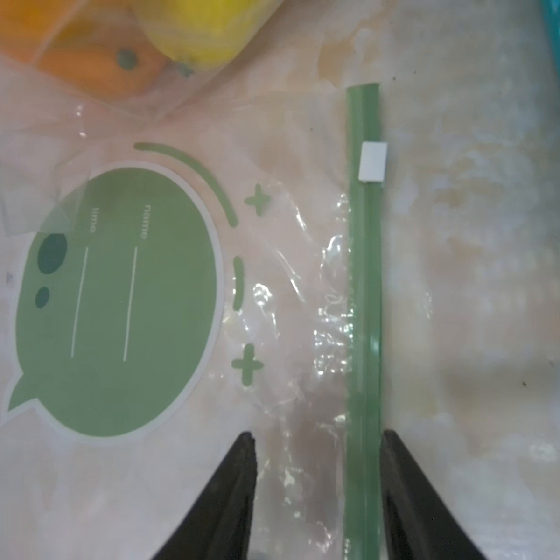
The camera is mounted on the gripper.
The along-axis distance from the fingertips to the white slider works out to 62 mm.
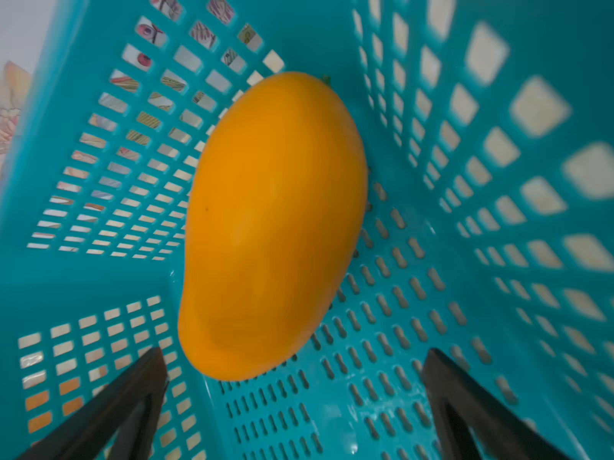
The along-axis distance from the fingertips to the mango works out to 14 mm.
